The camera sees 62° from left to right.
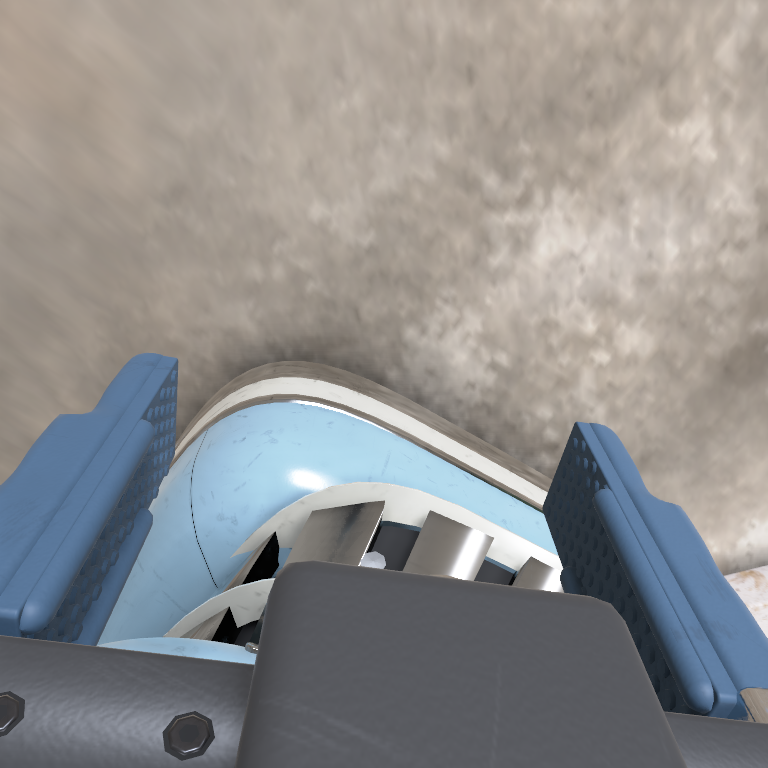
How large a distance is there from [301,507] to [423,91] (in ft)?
0.906

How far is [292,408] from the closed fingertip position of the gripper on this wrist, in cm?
27.5

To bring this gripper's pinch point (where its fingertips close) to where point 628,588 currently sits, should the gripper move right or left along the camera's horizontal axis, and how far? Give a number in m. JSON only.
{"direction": "right", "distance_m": 0.048}

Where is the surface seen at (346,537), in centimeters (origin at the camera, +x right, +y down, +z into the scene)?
(-2.1, 8.8, 36.4)

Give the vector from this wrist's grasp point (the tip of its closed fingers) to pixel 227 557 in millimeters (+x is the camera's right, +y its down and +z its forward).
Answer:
(-92, 91, 227)

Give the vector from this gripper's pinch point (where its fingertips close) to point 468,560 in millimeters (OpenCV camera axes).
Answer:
(53, 91, 218)

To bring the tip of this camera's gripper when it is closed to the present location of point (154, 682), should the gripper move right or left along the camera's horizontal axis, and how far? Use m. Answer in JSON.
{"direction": "left", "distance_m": 0.021}

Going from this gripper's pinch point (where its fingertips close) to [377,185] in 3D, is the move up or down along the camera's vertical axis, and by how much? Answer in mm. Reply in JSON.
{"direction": "up", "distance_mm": 151}

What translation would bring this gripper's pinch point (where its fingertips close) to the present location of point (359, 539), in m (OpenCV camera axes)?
(-0.011, 0.075, 0.206)

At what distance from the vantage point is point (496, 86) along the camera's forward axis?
1.359 ft

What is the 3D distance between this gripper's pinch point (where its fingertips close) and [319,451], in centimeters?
24.1

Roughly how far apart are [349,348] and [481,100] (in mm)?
201

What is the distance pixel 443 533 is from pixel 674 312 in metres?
0.265

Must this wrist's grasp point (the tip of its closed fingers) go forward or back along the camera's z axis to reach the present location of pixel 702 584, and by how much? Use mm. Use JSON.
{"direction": "back", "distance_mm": 49}

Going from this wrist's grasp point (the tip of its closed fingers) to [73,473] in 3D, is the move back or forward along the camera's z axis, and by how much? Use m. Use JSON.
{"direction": "back", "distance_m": 0.053}

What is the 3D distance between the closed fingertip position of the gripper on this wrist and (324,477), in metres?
0.234

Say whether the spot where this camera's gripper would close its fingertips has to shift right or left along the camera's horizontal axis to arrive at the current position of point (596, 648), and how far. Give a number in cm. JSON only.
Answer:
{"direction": "right", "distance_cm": 2.0}

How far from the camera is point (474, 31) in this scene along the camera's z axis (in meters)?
0.399

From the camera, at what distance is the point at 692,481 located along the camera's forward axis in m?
0.568

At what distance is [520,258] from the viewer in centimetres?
46.9
